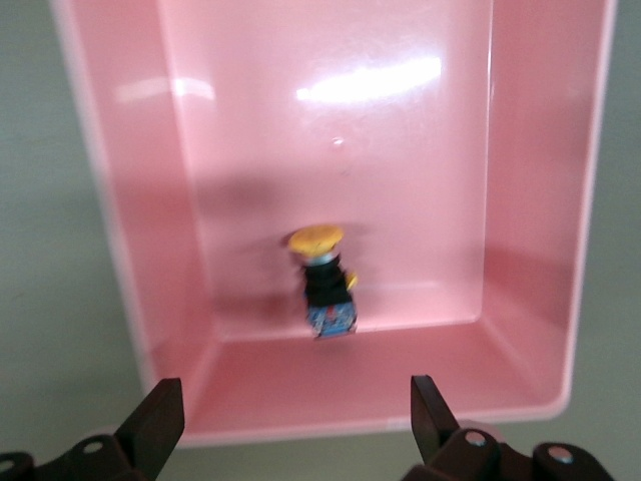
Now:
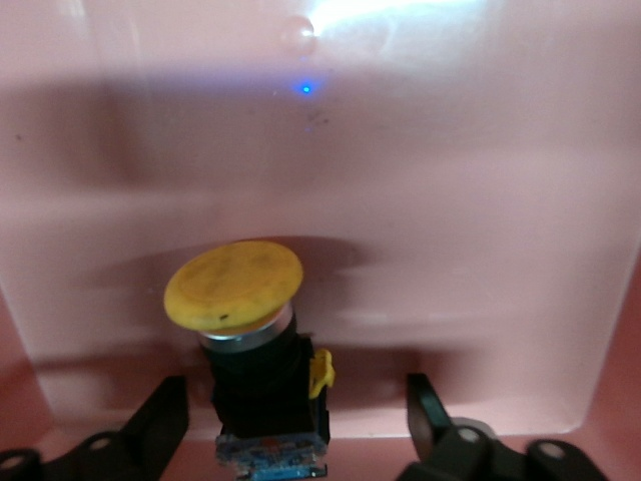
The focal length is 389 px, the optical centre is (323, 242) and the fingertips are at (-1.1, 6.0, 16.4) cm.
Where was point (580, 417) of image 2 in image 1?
[478, 311]
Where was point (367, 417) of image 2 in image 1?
[372, 319]
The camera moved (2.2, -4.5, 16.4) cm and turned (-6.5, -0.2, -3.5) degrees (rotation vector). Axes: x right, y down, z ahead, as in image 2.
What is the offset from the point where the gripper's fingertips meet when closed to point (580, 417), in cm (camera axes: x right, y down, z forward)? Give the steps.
Match in image 1: (478, 311)
Lens distortion: small
With the camera's turn undone = (478, 311) rotated by (6.5, 0.2, 3.5) degrees = (474, 275)
Parallax in y = 275 - 417 = -142 px
Pixels from centre = 275 - 242 = 33 px
Depth = (focal length * move down - pixels from centre * move ahead) / parallax = (389 * (-4.5) - 33 * 16.4) / (-142) = (-1750.5 - 541.2) / (-142) = -2291.7 / (-142) = 16.1 cm
Right of the camera ≈ 10.8 cm
Down from the camera ≈ 7.4 cm
Offset = (right, down, depth) - fingertips = (10.8, 7.4, 16.1) - (-1.1, 6.0, 16.4) = (11.9, 1.4, -0.3) cm
Between the fingers? no
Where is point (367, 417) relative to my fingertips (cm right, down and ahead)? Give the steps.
Match in image 1: (372, 319)
Lens distortion: small
With the camera's turn undone = (372, 319) rotated by (6.5, 0.2, 3.5) degrees = (369, 277)
Parallax in y = 277 - 417 = -140 px
Pixels from centre = 277 - 242 = 35 px
Depth = (focal length * move down - pixels from centre * move ahead) / parallax = (389 * (-4.5) - 35 * 16.4) / (-140) = (-1750.5 - 574) / (-140) = -2324.5 / (-140) = 16.6 cm
Right of the camera = (x - centre x) * depth / focal length = (367 - 323) * 16.6 / 389 = 1.9 cm
Down from the camera = (y - centre y) * depth / focal length = (417 - 242) * 16.6 / 389 = 7.5 cm
Offset = (right, down, depth) - fingertips = (1.9, 7.5, 16.6) - (-1.1, 6.0, 16.4) = (3.0, 1.5, 0.2) cm
Between the fingers? maybe
